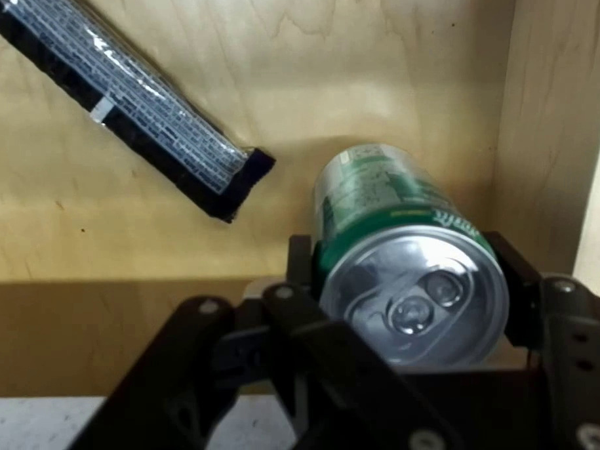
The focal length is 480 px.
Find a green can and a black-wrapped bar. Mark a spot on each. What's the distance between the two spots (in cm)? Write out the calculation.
Green can: pixel (372, 180), depth ≈ 16.7 cm
Black-wrapped bar: pixel (125, 102), depth ≈ 22.0 cm
Difference in the image plane ≈ 11.3 cm
Depth difference = 22.0 − 16.7 = 5.3 cm
Distance = √(difference in the image plane² + depth difference²) = √(11.3² + 5.3²) = 12.5 cm
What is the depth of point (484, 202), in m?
0.265
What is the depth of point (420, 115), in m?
0.245
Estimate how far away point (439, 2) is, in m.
0.225
